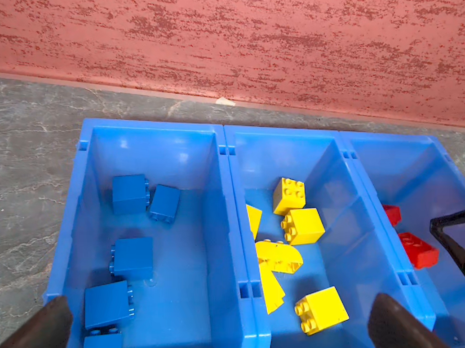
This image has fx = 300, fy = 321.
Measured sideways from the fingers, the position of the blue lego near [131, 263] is 3.5 in to the left.
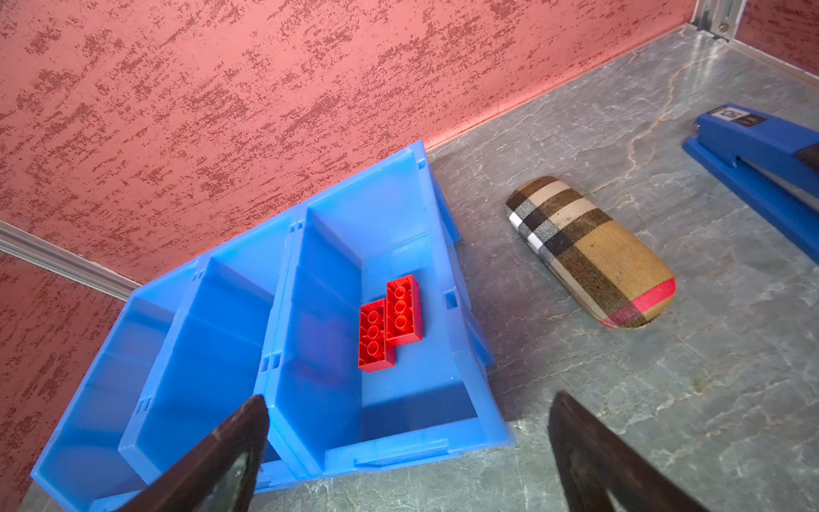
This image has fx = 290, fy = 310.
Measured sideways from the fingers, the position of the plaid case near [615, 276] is 6.4 in to the right.
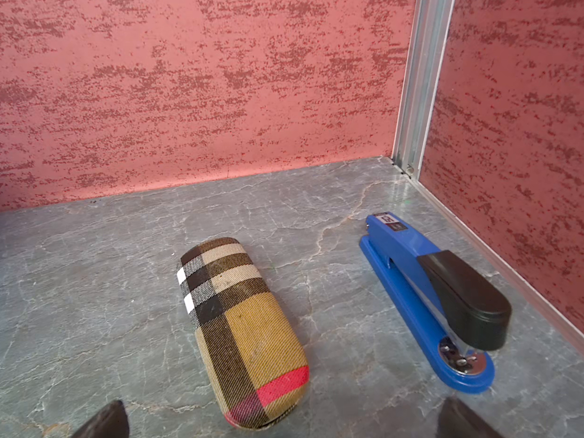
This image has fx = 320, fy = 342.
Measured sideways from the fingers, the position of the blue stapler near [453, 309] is 4.3 in to the right.
